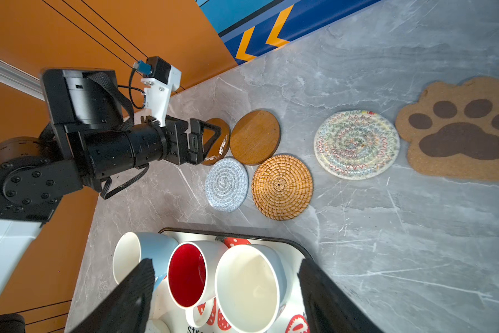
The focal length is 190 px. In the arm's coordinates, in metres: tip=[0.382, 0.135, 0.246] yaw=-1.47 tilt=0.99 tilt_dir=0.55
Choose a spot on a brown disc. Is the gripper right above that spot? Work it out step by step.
Brown disc: pixel (254, 142)
Spot straight below the gripper: (312, 250)
Offset right in the picture ≈ -0.076 m
Offset up in the picture ≈ 0.184 m
Picture right, in the arm's axes = (cos(yaw), sin(yaw)) = (cos(-1.47), sin(-1.47)) = (0.101, -0.995)
Picture up, in the arm's axes = (-sin(yaw), cos(yaw)) = (0.995, 0.101)
Move = offset right × picture right + offset up × picture up = -0.076 × (0.101, -0.995) + 0.184 × (0.995, 0.101) = (0.175, 0.094) m
Goal = tip + move = (0.382, 0.135) + (0.175, 0.094) = (0.557, 0.229) m
Length of the move = √(0.175² + 0.094²) = 0.199 m
Lined up (within 0.02 m)? 0.199 ≥ 0.02, so no
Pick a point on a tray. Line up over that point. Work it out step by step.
Tray: pixel (293, 316)
Spot straight below the gripper: (312, 250)
Offset right in the picture ≈ -0.037 m
Offset up in the picture ≈ -0.080 m
Picture right, in the arm's axes = (cos(yaw), sin(yaw)) = (cos(-1.47), sin(-1.47)) = (0.101, -0.995)
Picture up, in the arm's axes = (-sin(yaw), cos(yaw)) = (0.995, 0.101)
Move = offset right × picture right + offset up × picture up = -0.037 × (0.101, -0.995) + (-0.080) × (0.995, 0.101) = (-0.083, 0.029) m
Goal = tip + move = (0.382, 0.135) + (-0.083, 0.029) = (0.299, 0.164) m
Length of the move = √((-0.083)² + 0.029²) = 0.088 m
Lined up already (within 0.02 m)? 0.088 ≥ 0.02, so no
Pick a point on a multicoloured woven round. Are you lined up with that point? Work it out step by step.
Multicoloured woven round: pixel (356, 146)
Spot straight below the gripper: (312, 250)
Offset right in the picture ≈ 0.085 m
Offset up in the picture ≈ 0.135 m
Picture right, in the arm's axes = (cos(yaw), sin(yaw)) = (cos(-1.47), sin(-1.47)) = (0.101, -0.995)
Picture up, in the arm's axes = (-sin(yaw), cos(yaw)) = (0.995, 0.101)
Move = offset right × picture right + offset up × picture up = 0.085 × (0.101, -0.995) + 0.135 × (0.995, 0.101) = (0.143, -0.071) m
Goal = tip + move = (0.382, 0.135) + (0.143, -0.071) = (0.525, 0.064) m
Length of the move = √(0.143² + (-0.071)²) = 0.160 m
Lined up (within 0.02 m)? 0.160 ≥ 0.02, so no
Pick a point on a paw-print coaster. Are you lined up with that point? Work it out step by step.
Paw-print coaster: pixel (450, 126)
Spot straight below the gripper: (312, 250)
Offset right in the picture ≈ 0.183 m
Offset up in the picture ≈ 0.133 m
Picture right, in the arm's axes = (cos(yaw), sin(yaw)) = (cos(-1.47), sin(-1.47)) = (0.101, -0.995)
Picture up, in the arm's axes = (-sin(yaw), cos(yaw)) = (0.995, 0.101)
Move = offset right × picture right + offset up × picture up = 0.183 × (0.101, -0.995) + 0.133 × (0.995, 0.101) = (0.151, -0.169) m
Goal = tip + move = (0.382, 0.135) + (0.151, -0.169) = (0.533, -0.034) m
Length of the move = √(0.151² + (-0.169)²) = 0.227 m
Lined up (within 0.02 m)? 0.227 ≥ 0.02, so no
